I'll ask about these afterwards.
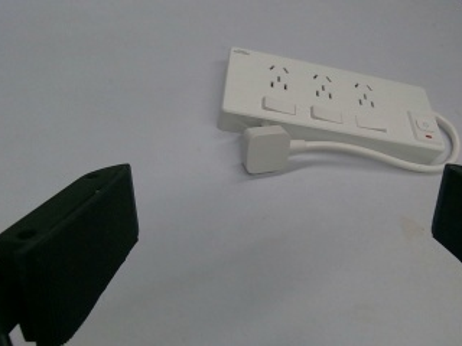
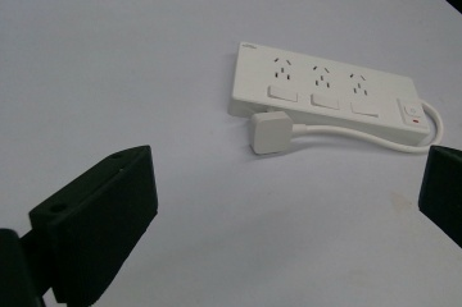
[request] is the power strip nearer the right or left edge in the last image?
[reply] Right.
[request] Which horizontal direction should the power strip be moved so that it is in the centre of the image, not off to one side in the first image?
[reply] Left.
